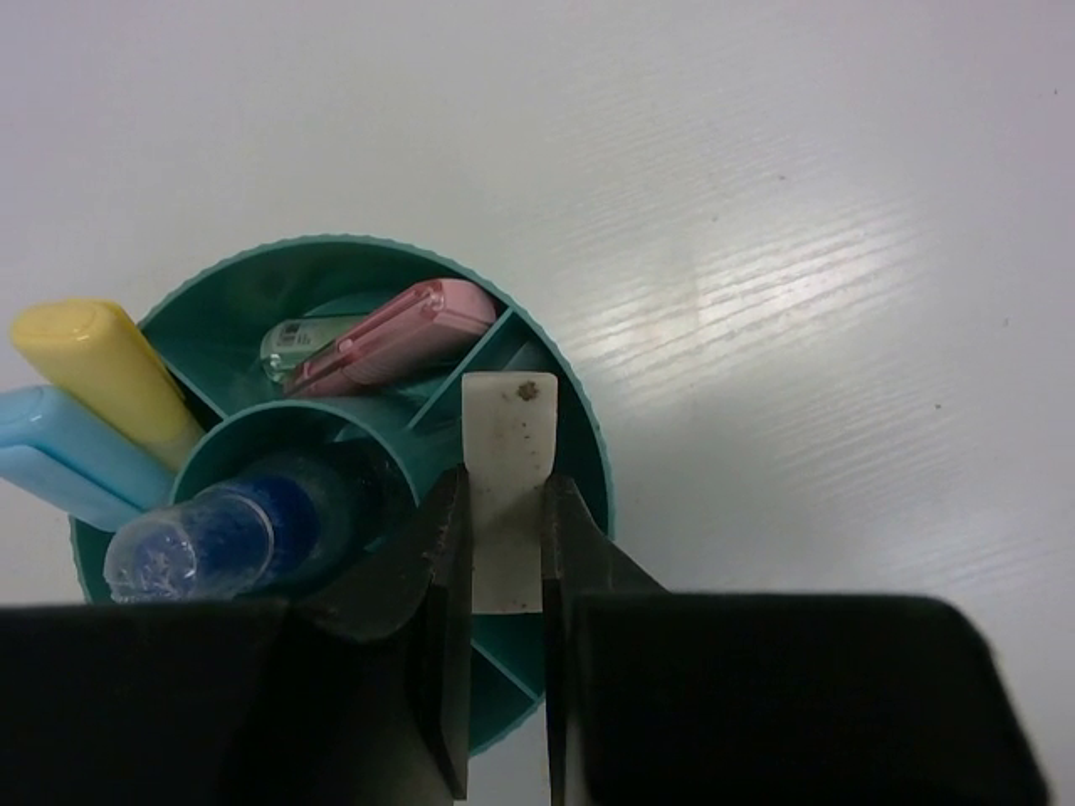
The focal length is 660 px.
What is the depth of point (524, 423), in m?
0.138
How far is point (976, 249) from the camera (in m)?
0.250
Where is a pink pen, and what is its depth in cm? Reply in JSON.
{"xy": [439, 318], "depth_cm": 16.4}
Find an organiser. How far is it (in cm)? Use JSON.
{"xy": [207, 331], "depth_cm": 19.2}
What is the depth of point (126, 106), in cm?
26.9
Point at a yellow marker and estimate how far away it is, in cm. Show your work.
Pixel: (84, 343)
Opposite edges: (87, 406), (140, 334)
Span in pixels = sqrt((140 - 87)^2 + (406 - 334)^2) = 89 px
Actual span: about 2.1 cm
Depth = focal length * actual span / span in pixels = 660 * 2.1 / 89 = 15.6 cm
